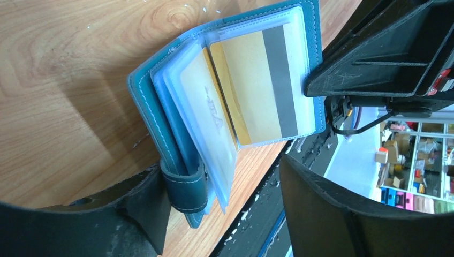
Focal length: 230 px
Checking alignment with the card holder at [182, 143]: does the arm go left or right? left
